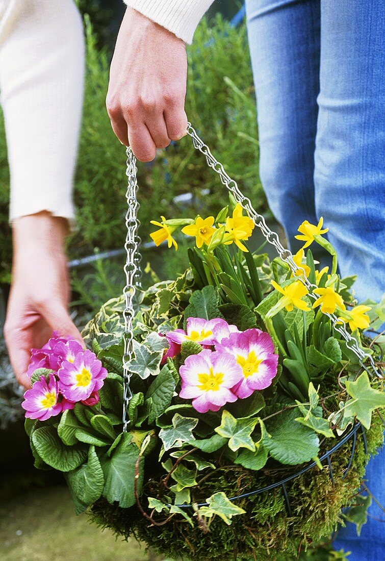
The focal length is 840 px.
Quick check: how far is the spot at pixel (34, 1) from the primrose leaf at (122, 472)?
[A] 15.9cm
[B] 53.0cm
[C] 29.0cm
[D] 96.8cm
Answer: [B] 53.0cm
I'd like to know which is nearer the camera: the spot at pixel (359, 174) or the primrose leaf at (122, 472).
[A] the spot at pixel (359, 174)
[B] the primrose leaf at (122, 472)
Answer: [B] the primrose leaf at (122, 472)
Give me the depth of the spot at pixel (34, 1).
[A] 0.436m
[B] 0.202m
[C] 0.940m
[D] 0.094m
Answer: [C] 0.940m
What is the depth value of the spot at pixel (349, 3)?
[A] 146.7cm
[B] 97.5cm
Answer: [B] 97.5cm
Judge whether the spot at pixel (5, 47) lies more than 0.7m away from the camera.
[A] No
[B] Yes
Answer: [B] Yes
